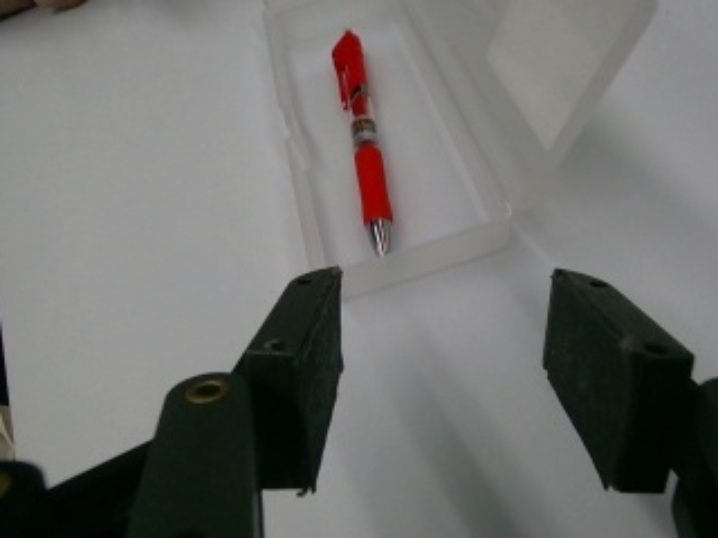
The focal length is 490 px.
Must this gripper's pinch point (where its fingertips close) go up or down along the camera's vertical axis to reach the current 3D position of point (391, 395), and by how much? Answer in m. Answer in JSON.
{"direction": "down", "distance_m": 0.035}

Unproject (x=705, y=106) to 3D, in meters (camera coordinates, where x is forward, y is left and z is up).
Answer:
(0.191, -0.144, 0.068)

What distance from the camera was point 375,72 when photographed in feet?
0.82

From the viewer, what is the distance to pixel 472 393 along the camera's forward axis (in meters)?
0.15

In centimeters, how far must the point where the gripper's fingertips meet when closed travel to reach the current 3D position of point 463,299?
6.4

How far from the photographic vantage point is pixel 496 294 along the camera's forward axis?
0.17m

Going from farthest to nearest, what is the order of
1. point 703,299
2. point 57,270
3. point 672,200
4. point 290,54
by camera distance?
point 290,54 > point 57,270 > point 672,200 > point 703,299

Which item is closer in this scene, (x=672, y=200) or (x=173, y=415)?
(x=173, y=415)

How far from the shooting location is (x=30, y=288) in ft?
0.74

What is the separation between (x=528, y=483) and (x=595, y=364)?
74 millimetres

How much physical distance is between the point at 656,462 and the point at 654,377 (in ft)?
0.05

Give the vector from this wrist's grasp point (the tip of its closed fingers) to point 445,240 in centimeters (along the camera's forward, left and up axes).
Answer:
(5.5, -1.2, 1.6)

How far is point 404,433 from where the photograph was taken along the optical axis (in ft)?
0.50

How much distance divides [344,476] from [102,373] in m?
0.10

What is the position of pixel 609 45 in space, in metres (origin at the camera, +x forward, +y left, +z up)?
(0.117, -0.063, 0.056)

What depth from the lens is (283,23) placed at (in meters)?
0.29

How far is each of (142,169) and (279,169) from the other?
74 mm

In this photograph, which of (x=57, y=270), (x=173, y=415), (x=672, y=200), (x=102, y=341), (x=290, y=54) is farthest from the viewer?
(x=290, y=54)

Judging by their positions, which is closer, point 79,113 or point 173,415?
point 173,415

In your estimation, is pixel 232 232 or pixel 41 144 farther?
pixel 41 144

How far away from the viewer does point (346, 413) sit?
0.525 feet

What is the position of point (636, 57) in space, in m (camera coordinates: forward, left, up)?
(0.215, -0.128, 0.098)

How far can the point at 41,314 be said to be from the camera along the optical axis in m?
0.21

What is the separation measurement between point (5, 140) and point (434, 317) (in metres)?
0.27

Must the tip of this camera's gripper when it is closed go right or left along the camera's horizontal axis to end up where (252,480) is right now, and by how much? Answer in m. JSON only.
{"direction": "left", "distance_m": 0.029}

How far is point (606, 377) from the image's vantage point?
75mm

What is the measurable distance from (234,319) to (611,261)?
0.460 feet
